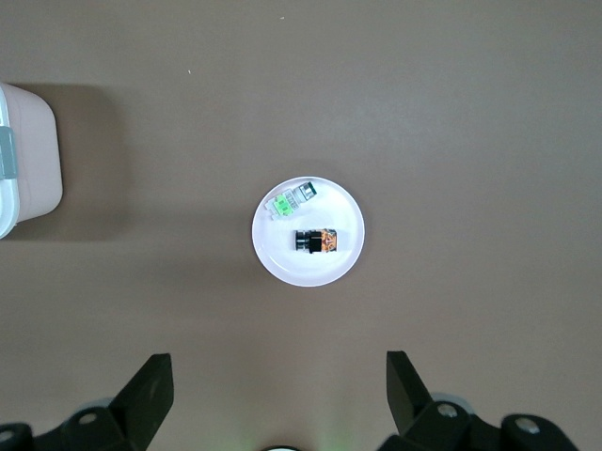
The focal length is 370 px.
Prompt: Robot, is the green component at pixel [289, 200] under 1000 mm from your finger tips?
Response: yep

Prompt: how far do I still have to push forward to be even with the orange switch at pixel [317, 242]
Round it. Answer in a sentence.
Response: The approach-axis offset between the TCP and the orange switch at pixel [317, 242] is 43 cm.

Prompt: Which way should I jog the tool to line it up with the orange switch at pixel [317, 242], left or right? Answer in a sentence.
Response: Compared with the jaws, the orange switch at pixel [317, 242] is off to the right.

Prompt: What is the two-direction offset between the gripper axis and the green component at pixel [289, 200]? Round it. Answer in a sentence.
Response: In the gripper's frame, pointing the fingers straight at the green component at pixel [289, 200] calls for a shift of 1 cm to the left and 5 cm up.

